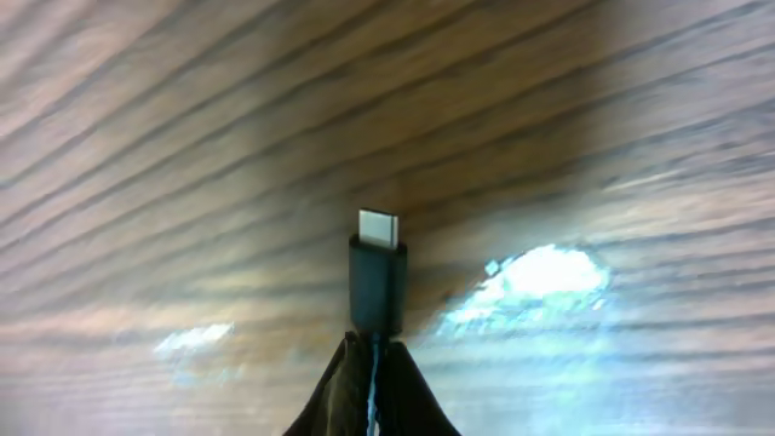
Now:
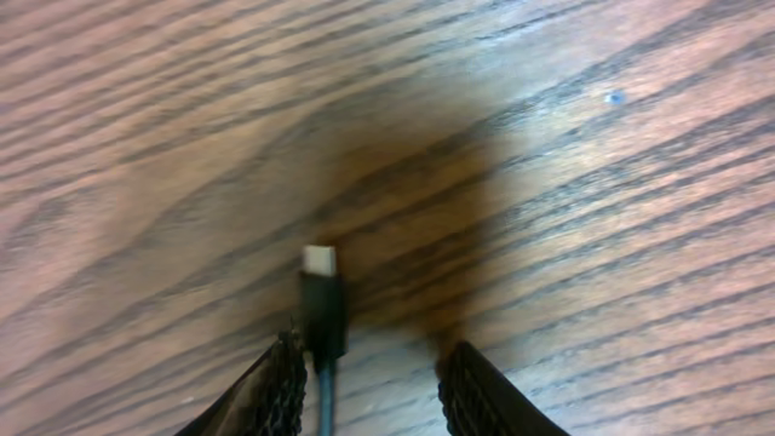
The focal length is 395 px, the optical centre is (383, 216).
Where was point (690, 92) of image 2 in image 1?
out of view
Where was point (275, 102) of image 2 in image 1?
out of view
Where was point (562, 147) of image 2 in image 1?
out of view
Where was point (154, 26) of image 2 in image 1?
out of view
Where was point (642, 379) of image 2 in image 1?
[199, 143]
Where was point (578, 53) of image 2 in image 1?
out of view
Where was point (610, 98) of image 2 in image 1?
out of view
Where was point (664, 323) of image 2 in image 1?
[195, 72]
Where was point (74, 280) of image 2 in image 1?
out of view
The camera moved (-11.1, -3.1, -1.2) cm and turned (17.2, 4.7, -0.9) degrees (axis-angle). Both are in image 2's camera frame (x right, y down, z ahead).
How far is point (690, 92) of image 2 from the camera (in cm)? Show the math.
Match in image 1: out of view, so can't triangulate
Depth ≈ 8.3 cm
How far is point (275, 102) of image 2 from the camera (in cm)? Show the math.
Match in image 1: out of view, so can't triangulate
Depth ≈ 9.3 cm
